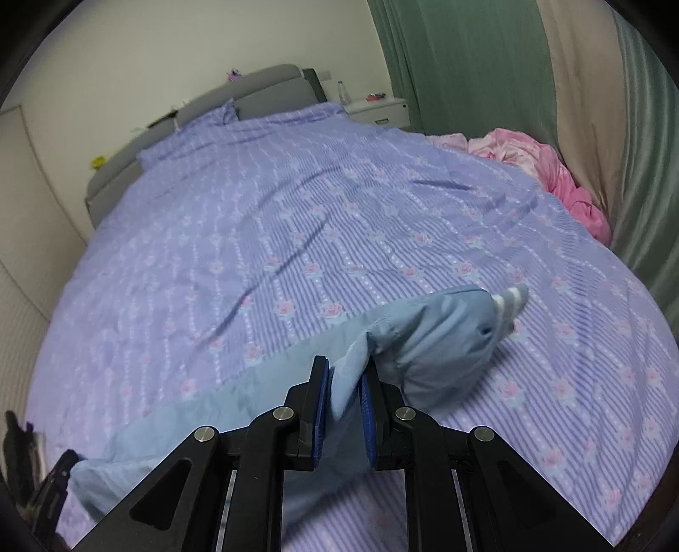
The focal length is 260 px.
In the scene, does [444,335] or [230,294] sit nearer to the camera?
[444,335]

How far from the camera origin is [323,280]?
31.7 centimetres

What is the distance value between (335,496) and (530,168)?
92.7cm

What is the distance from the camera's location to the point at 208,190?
0.647 m

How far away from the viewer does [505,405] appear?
0.180 meters

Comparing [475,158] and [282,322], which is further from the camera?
[475,158]

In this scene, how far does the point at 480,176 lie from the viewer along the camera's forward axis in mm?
378

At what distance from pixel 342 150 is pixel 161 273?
1.625ft

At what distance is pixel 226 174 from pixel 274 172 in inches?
10.34

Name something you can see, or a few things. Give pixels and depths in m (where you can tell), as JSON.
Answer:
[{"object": "nightstand", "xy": [382, 108], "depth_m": 1.430}, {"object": "striped ribbed cuff", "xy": [512, 302], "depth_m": 0.150}, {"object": "pants", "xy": [429, 336], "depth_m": 0.134}, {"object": "green curtain", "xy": [467, 64]}, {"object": "pink garment", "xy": [548, 170], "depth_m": 0.611}]

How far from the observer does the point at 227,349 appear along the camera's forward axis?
0.282 meters

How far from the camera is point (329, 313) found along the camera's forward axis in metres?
0.281

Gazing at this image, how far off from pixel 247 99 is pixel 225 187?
39.41 inches

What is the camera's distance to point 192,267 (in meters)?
0.412

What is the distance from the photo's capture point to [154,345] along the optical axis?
0.316 metres

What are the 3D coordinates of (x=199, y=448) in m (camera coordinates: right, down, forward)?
(-0.040, 0.043, 0.056)

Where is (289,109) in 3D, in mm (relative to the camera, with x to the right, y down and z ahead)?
(-297, -1033, 1205)

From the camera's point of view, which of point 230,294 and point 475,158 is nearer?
point 230,294
